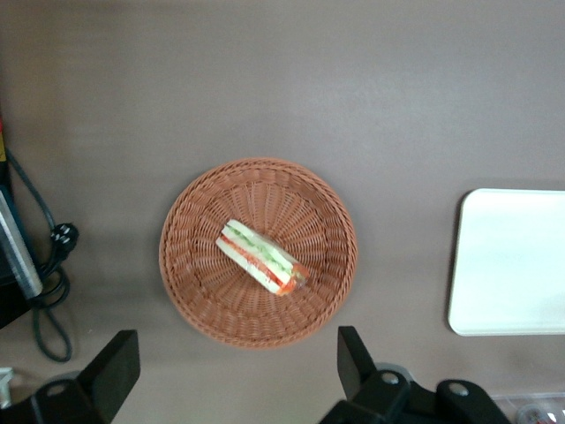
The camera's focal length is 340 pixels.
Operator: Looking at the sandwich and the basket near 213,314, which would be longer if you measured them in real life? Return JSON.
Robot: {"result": "basket"}
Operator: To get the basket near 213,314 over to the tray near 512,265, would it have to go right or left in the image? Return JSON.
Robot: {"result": "right"}
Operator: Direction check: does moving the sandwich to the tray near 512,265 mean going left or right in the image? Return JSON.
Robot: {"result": "right"}
